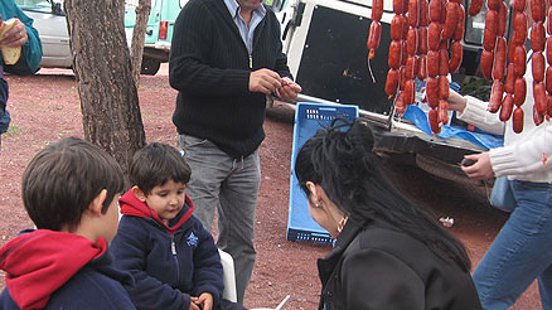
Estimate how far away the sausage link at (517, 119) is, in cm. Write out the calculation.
Opposite edges: (517, 106), (517, 133)
Actual size ≈ 11.7 cm
Size in pixels = 133 - 106 = 27 px
Focal length ≈ 690 px
Depth = focal length * actual size / size in pixels = 690 * 11.7 / 27 = 299.0 cm
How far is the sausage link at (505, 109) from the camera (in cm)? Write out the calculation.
Opposite edges: (510, 94), (501, 121)
Actual size ≈ 12.6 cm
Size in pixels = sqrt((510 - 501)^2 + (121 - 94)^2) = 28 px
Depth = focal length * actual size / size in pixels = 690 * 12.6 / 28 = 310.5 cm
